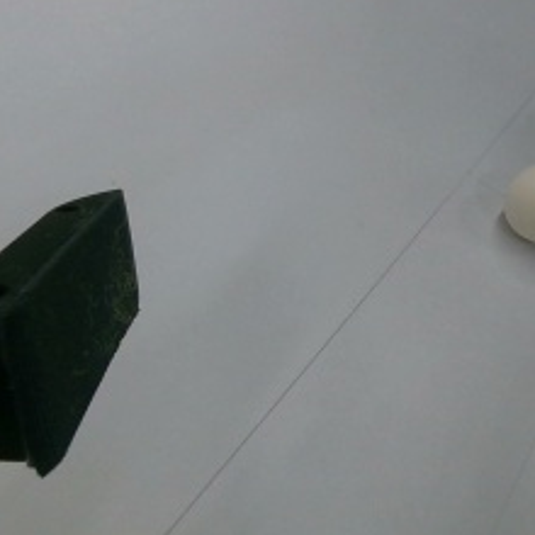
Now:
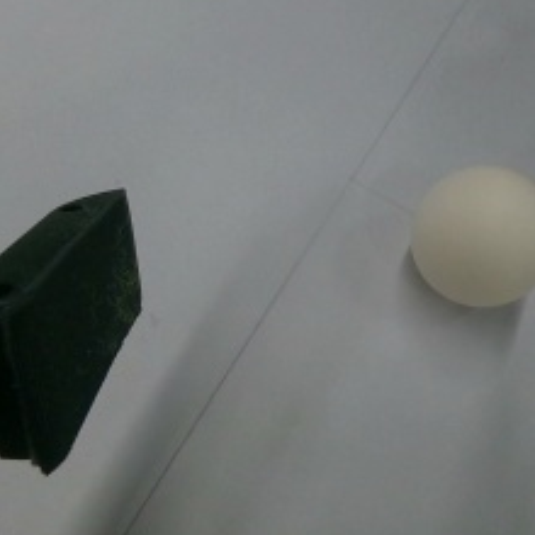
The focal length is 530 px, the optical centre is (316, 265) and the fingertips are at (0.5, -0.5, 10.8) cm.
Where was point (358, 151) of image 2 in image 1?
[472, 160]
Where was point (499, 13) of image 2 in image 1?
out of view
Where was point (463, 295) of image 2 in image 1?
[534, 232]
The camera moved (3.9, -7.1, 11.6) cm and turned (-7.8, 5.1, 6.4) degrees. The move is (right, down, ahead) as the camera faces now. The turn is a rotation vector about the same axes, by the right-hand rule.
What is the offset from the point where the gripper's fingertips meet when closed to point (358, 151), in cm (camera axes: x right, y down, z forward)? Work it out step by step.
Match in image 1: (472, 160)
Lens distortion: small
With the camera's turn undone = (472, 160) rotated by (7.8, -5.1, -6.4) degrees = (410, 71)
Parallax in y = 71 − 151 = -80 px
Pixels from centre = 71 − 265 = -194 px
Depth = (focal length × move down − pixels from centre × move ahead) / parallax = (530 × (-7.1) − (-194) × 11.6) / (-80) = (-3763 − (-2250.4)) / (-80) = -1512.6 / (-80) = 18.9 cm
Right of the camera = (x − centre x) × depth / focal length = (358 − 316) × 18.9 / 530 = 1.5 cm
Down from the camera = (y − centre y) × depth / focal length = (151 − 265) × 18.9 / 530 = -4.1 cm
From the fingertips = (right, down, depth) − fingertips = (1.5, -4.1, 18.9) − (0.5, -0.5, 10.8) = (1.0, -3.6, 8.1) cm
Between the fingers? no
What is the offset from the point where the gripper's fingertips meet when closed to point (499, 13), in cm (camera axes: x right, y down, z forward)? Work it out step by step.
Match in image 1: out of view, so can't triangulate
Depth by eye ≈ 24.2 cm
Right of the camera ≈ 8.5 cm
Down from the camera ≈ -11.6 cm
From the fingertips = (right, down, depth) − fingertips = (8.5, -11.6, 24.2) − (0.5, -0.5, 10.8) = (8.0, -11.1, 13.4) cm
Between the fingers? no
